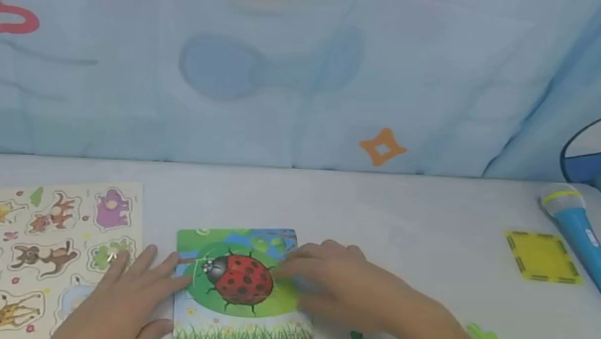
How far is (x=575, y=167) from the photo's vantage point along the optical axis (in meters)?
0.784

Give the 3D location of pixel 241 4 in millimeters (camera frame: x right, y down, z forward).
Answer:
(-58, -182, 463)

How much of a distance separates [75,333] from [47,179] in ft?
0.869

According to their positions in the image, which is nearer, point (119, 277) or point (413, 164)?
point (119, 277)

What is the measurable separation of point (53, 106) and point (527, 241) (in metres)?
0.649

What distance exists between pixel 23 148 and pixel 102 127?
12.6 cm

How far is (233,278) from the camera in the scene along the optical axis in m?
0.587

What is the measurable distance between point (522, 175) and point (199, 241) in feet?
1.629

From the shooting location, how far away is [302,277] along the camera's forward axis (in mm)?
577

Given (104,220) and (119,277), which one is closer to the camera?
(119,277)

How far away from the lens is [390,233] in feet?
2.255

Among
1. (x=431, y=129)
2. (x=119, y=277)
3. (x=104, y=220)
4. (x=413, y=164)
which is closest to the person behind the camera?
(x=119, y=277)

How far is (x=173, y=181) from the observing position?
0.675 meters

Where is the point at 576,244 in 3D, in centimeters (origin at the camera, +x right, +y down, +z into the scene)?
(36.0, 10.5, 69.8)

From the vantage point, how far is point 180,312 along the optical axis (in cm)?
54.8

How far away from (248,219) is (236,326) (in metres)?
0.152

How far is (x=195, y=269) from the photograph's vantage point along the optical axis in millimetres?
585

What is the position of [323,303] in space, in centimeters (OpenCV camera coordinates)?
(2.2, 15.6, 55.4)

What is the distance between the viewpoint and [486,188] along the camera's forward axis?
0.768 meters

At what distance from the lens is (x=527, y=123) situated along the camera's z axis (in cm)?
69.1

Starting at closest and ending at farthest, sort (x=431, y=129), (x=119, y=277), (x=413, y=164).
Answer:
(x=119, y=277) < (x=431, y=129) < (x=413, y=164)

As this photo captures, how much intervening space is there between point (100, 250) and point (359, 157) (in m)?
0.370
